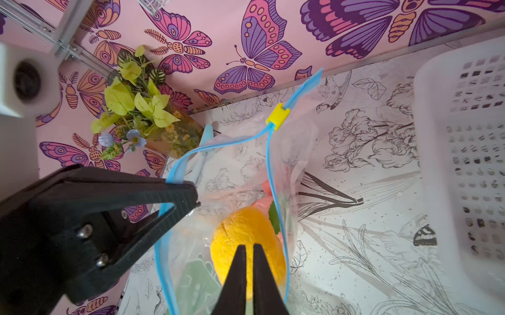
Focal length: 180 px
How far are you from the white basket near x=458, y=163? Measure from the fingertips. Approximately 342 millimetres
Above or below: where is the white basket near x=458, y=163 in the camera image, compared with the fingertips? Above
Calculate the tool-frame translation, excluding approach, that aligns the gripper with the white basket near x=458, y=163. Right: 299 millimetres, down: 36 millimetres
